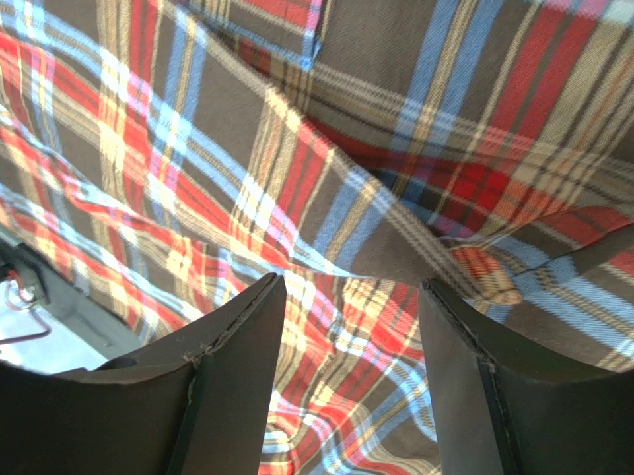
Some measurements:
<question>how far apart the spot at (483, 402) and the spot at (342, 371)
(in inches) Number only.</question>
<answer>9.4</answer>
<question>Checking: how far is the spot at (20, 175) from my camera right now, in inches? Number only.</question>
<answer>18.9</answer>
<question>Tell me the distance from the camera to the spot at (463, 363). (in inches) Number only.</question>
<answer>3.3</answer>
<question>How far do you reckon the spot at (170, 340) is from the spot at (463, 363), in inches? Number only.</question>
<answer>2.4</answer>
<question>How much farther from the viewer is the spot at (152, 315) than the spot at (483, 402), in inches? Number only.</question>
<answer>15.3</answer>
